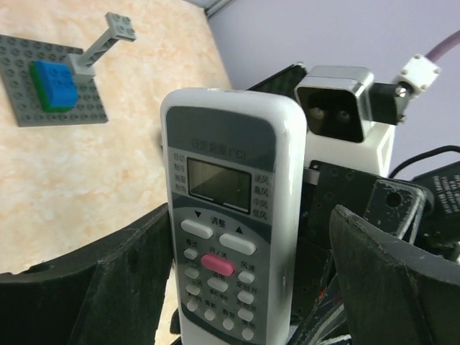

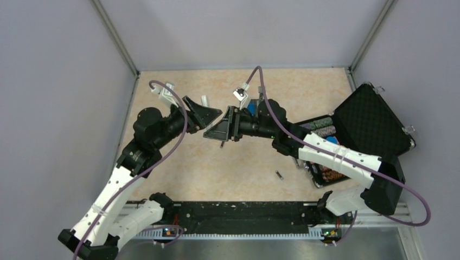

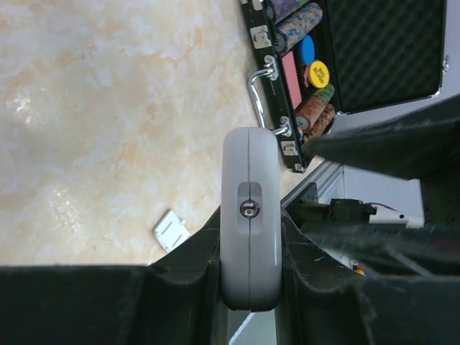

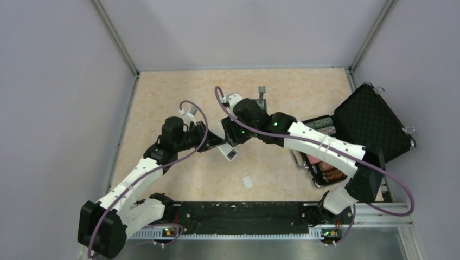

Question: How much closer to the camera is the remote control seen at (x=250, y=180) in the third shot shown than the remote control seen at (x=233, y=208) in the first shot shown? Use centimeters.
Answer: 2.9

